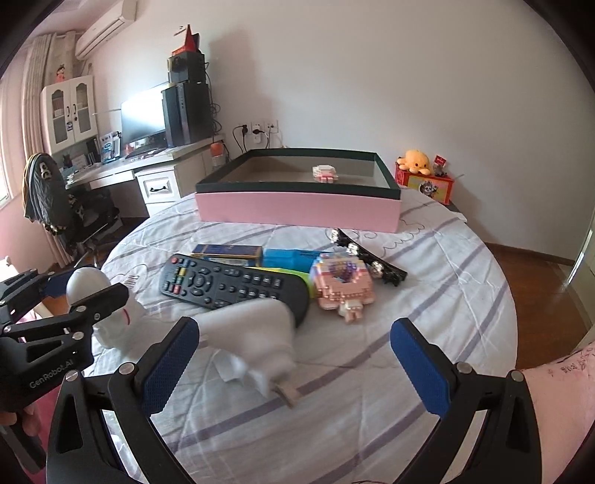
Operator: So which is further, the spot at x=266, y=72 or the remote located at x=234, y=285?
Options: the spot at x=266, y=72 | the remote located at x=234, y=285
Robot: the spot at x=266, y=72
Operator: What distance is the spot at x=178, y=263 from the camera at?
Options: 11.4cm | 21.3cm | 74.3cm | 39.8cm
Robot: 21.3cm
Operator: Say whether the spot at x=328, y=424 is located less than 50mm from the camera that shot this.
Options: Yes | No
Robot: No
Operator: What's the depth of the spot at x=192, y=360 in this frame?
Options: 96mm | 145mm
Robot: 145mm
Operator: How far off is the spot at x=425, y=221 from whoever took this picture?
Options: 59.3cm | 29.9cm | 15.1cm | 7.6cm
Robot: 29.9cm
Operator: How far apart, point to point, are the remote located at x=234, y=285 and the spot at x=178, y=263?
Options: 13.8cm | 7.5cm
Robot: 7.5cm
